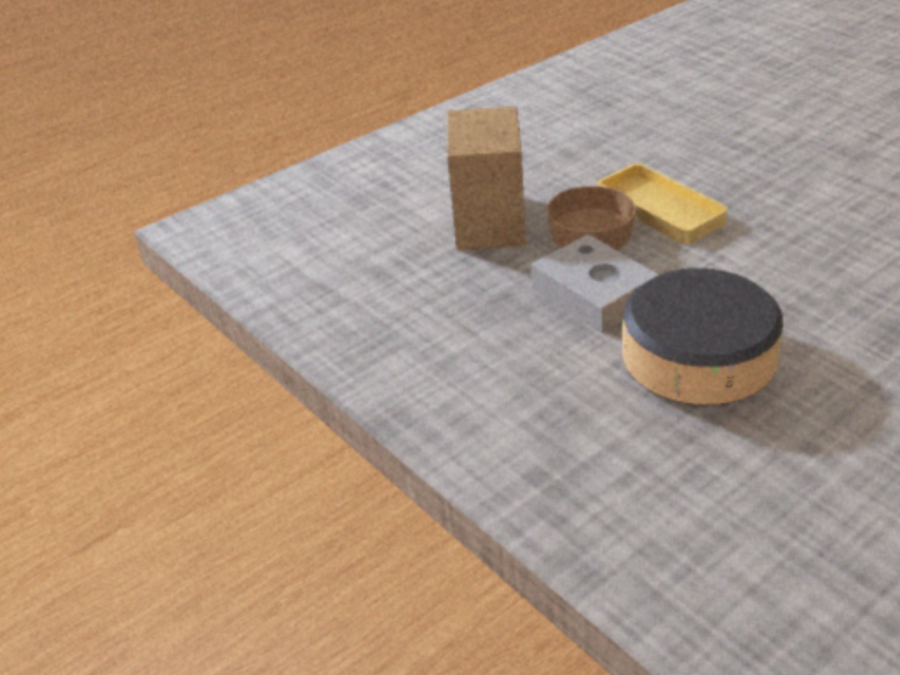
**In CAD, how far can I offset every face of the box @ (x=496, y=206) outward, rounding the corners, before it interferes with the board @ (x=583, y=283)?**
About 3.7cm

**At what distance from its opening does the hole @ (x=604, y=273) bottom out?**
About 0.5cm

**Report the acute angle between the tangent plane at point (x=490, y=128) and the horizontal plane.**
About 0°

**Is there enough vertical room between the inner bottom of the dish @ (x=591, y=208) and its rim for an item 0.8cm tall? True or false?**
True

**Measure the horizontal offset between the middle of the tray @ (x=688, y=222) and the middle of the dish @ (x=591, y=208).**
About 5.5cm

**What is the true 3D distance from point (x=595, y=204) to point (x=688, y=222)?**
About 6.3cm

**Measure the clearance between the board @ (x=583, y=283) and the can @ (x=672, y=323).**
About 1.2cm

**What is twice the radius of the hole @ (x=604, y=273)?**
About 1.9cm

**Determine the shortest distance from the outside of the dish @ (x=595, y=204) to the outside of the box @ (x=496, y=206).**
About 1.5cm

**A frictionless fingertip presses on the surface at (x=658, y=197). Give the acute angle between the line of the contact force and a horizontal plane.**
About 89°

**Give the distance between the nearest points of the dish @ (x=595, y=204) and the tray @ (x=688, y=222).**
About 0.6cm

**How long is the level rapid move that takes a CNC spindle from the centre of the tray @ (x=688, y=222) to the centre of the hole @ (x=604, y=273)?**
About 10.7cm

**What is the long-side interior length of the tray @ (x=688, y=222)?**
About 8.1cm

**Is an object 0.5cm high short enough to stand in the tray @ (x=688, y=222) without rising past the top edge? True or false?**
True

